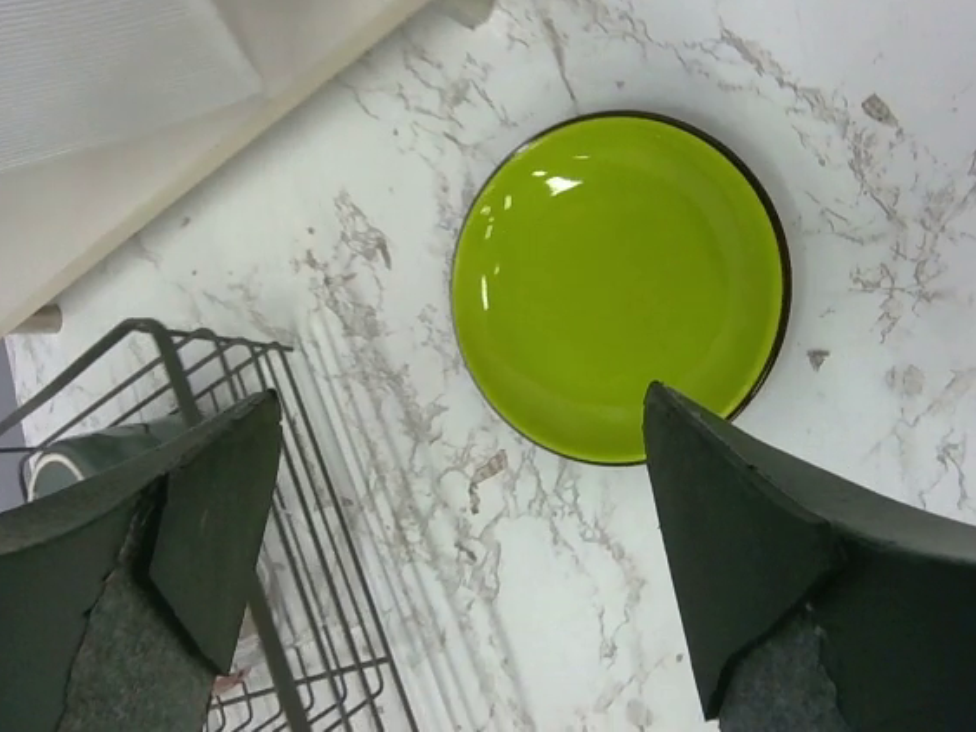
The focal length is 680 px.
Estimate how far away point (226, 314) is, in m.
0.469
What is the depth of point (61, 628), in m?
0.069
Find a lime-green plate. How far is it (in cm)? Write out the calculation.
Pixel: (623, 264)
Edges: (465, 360), (771, 207)
Span in the image = sqrt((771 - 465)^2 + (360 - 207)^2) = 342 px
Physical span ≈ 15.3 cm
Depth = focal length * physical span / span in the image = 680 * 15.3 / 342 = 30.4 cm
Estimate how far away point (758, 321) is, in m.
0.270
